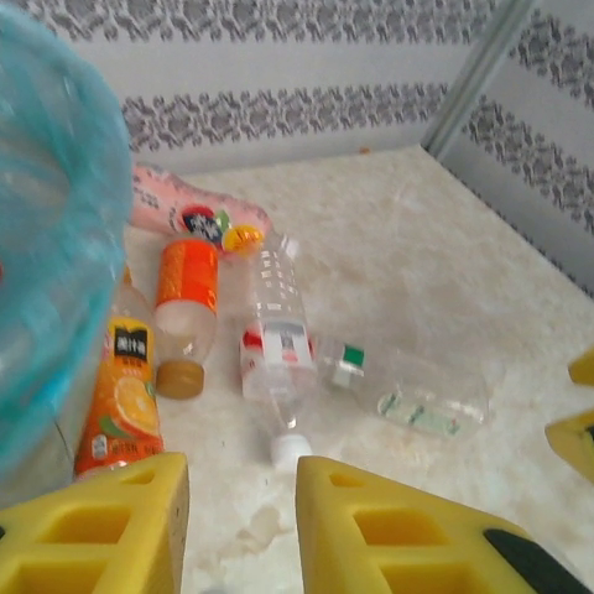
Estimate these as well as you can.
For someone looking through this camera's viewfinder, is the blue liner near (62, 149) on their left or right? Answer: Left
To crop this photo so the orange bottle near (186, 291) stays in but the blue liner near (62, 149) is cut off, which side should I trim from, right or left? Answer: Left
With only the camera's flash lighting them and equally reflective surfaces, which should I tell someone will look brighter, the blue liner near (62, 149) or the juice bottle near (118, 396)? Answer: The blue liner
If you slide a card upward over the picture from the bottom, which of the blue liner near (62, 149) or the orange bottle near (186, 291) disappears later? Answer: The blue liner
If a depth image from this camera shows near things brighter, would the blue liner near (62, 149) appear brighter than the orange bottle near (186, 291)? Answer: Yes
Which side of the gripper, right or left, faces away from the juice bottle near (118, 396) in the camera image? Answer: Right
